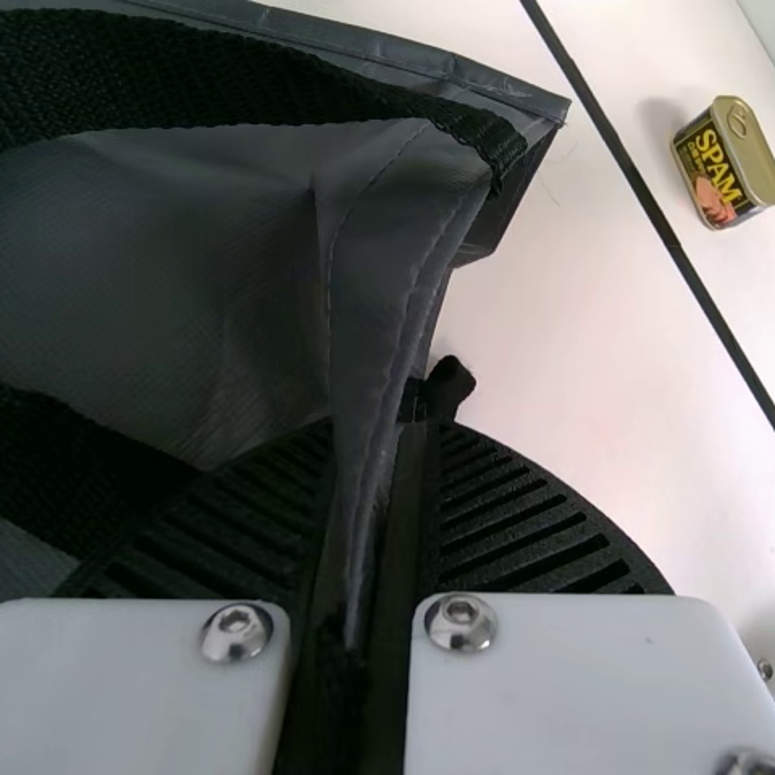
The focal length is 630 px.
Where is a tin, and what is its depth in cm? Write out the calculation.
Position in the image: (724, 154)
Edge pixels: (704, 112), (750, 215)
Size in pixels = √((750 − 704)² + (215 − 112)²) = 113 px
Real size ≈ 8.4 cm
Distance from the camera = focal length × real size / size in pixels = 630 × 8.4 / 113 = 46.8 cm
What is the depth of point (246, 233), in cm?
25.2
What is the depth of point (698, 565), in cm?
40.3
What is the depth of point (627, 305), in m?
0.423
